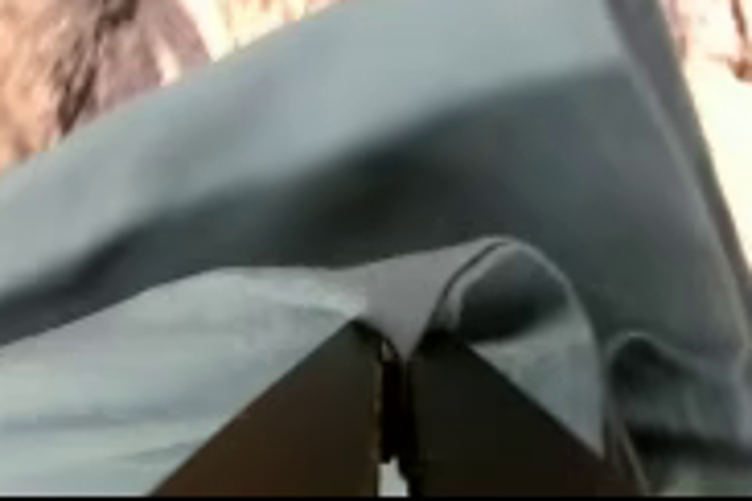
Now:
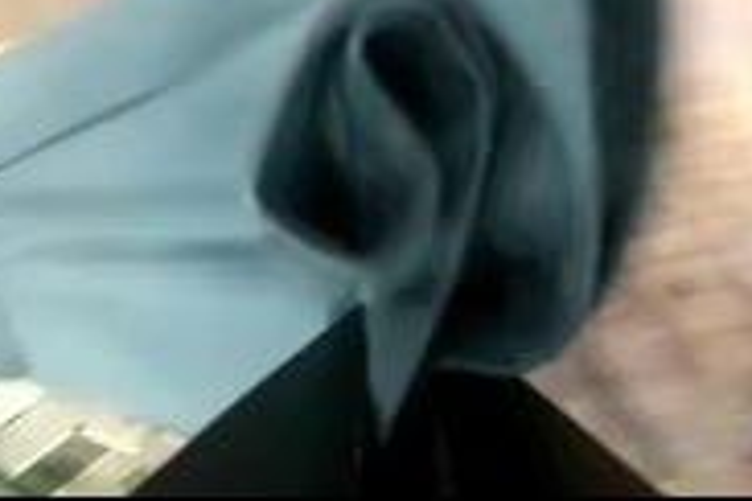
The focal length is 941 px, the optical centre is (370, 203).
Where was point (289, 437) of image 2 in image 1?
on the gripper
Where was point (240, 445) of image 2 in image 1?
on the gripper
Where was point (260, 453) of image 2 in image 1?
on the gripper
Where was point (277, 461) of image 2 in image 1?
on the gripper
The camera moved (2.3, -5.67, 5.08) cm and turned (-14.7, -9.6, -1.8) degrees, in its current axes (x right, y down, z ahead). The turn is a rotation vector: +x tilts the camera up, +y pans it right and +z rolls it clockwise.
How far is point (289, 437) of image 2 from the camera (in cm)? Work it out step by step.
In image 1: it moves with the camera, so can't triangulate
Depth by eye ≈ 11.1 cm
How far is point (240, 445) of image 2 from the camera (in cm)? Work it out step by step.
In image 1: it moves with the camera, so can't triangulate
Depth by eye ≈ 10.9 cm
